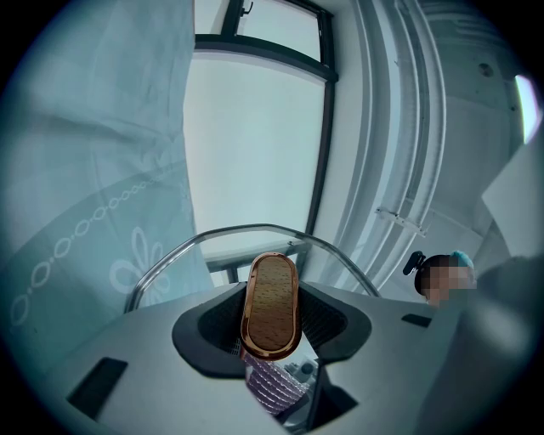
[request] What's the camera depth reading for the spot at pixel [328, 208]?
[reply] 112.5 centimetres
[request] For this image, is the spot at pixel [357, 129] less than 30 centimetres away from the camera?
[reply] no
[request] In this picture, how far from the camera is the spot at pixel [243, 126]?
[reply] 75.9 centimetres
